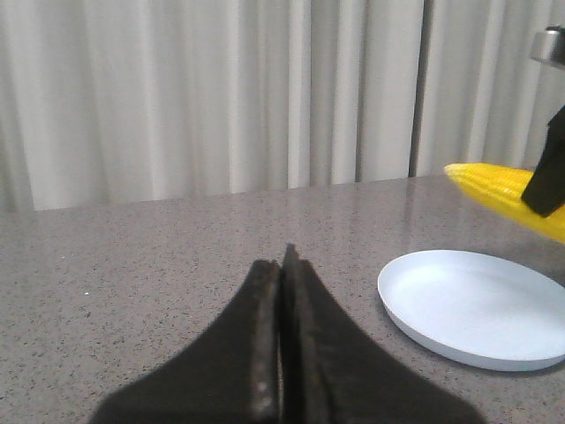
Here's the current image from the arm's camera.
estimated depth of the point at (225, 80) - 72.4 cm
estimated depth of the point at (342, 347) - 7.5 cm
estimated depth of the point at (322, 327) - 8.2 cm
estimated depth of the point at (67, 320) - 42.1 cm
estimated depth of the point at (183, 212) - 69.0 cm
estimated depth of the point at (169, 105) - 70.7 cm
